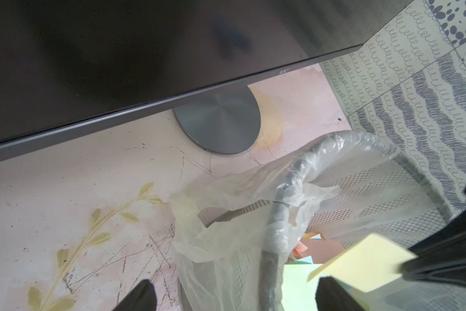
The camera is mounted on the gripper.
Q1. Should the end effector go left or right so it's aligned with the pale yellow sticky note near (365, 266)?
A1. right

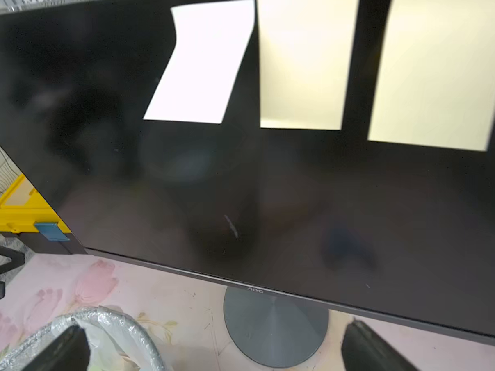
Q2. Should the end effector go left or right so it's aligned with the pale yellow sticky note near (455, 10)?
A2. right

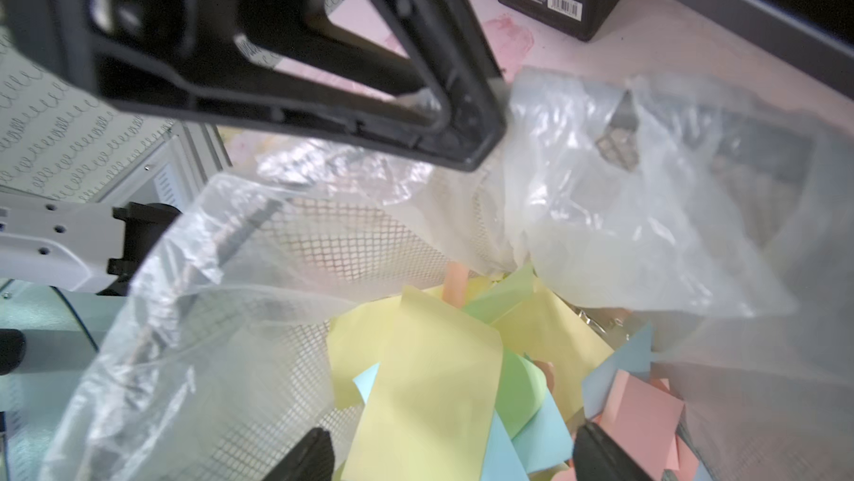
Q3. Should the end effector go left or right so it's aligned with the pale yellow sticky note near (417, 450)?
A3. left

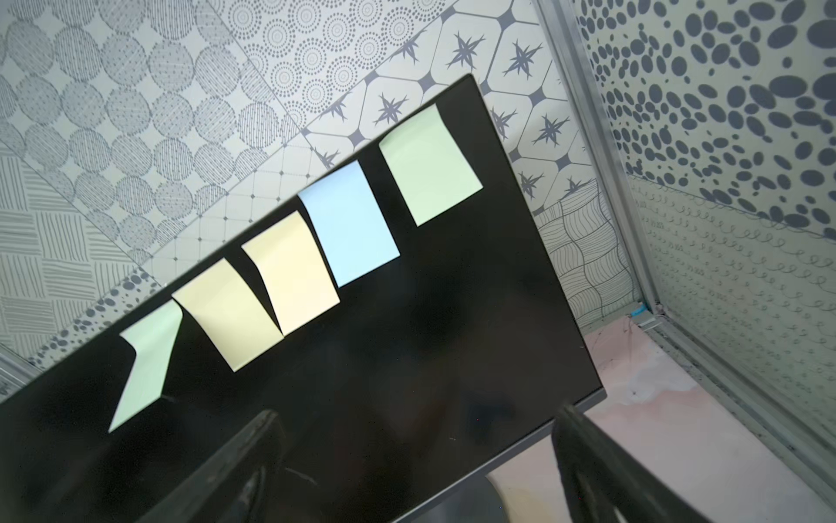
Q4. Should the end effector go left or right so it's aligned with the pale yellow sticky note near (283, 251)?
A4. left

